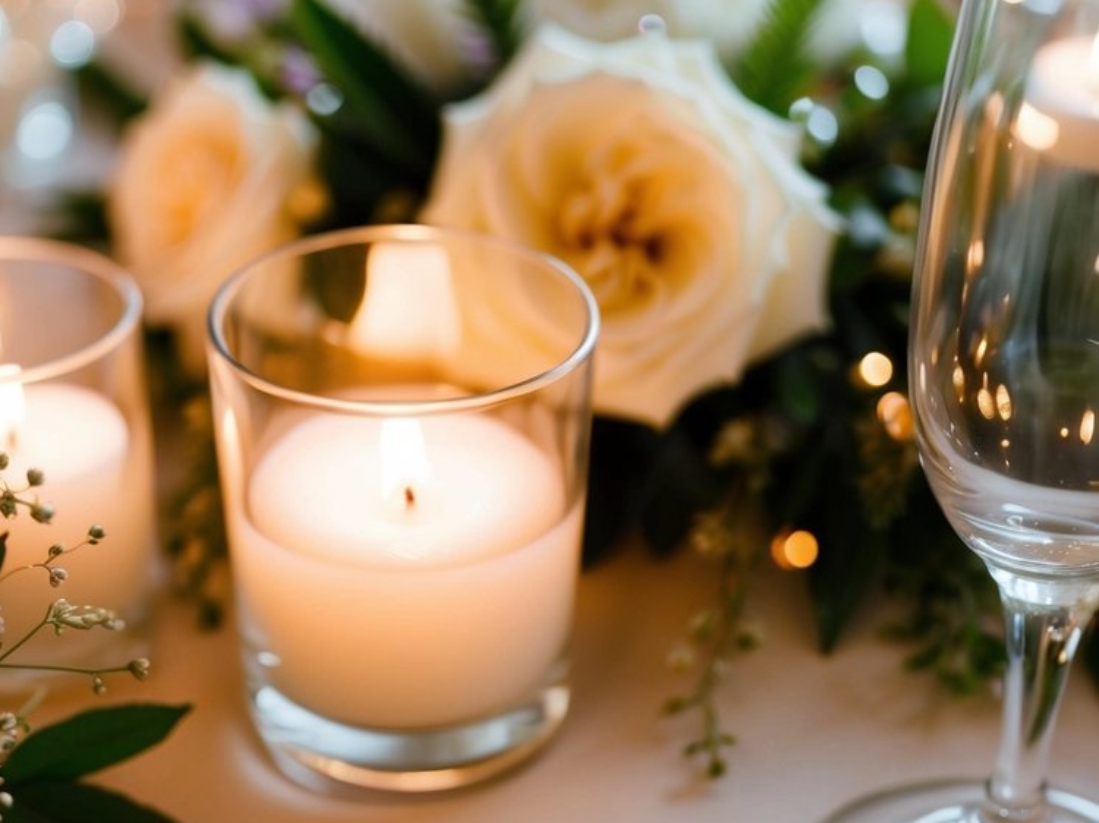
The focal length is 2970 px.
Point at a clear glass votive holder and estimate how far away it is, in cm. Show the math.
Position in the image: (402, 498)
Edge pixels: (402, 226), (406, 791)
Size in the image = sqrt((406 - 402)^2 + (791 - 226)^2) = 565 px
Actual size ≈ 9.9 cm
Distance from the camera = focal length * actual size / size in the image = 2970 * 9.9 / 565 = 52.0 cm
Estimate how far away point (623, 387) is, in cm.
55.0
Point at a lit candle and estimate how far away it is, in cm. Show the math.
Position in the image: (408, 565)
Edge pixels: (233, 551), (572, 583)
Size in the image = sqrt((572 - 233)^2 + (583 - 551)^2) = 341 px
Actual size ≈ 5.9 cm
Distance from the camera = focal length * actual size / size in the image = 2970 * 5.9 / 341 = 51.4 cm
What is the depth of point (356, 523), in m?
0.515
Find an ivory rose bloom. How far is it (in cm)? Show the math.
Position in the image: (646, 205)
Edge pixels: (504, 73), (790, 341)
Size in the image = sqrt((790 - 504)^2 + (341 - 73)^2) = 392 px
Actual size ≈ 7.3 cm
Distance from the camera = focal length * actual size / size in the image = 2970 * 7.3 / 392 = 55.3 cm
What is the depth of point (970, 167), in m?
0.450
